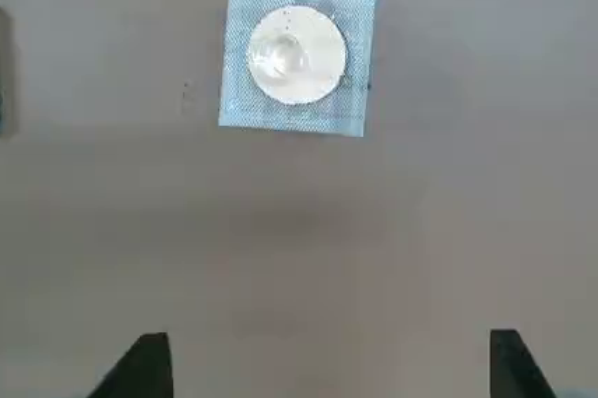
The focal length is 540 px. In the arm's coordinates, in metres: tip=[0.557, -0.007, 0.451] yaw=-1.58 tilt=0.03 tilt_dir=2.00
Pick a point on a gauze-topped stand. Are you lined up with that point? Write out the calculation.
Gauze-topped stand: pixel (298, 57)
Spot straight below the gripper: (371, 141)
Error right in the image ≈ -0.058 m
Error up in the image ≈ 0.088 m
Image right, in the arm's axes = (cos(yaw), sin(yaw)) = (cos(-1.58), sin(-1.58)) = (-0.009, -1.000)
Image up, in the arm's axes = (-sin(yaw), cos(yaw)) = (1.000, -0.009)
Move = error right * image right + error up * image up = -0.058 * (-0.009, -1.000) + 0.088 * (1.000, -0.009) = (0.089, 0.057) m
Target = tip + move = (0.557, -0.007) + (0.089, 0.057) = (0.646, 0.050) m
Length of the move = sqrt(0.089^2 + 0.057^2) = 0.106 m
Lined up (within 0.02 m)? 0.106 >= 0.02, so no
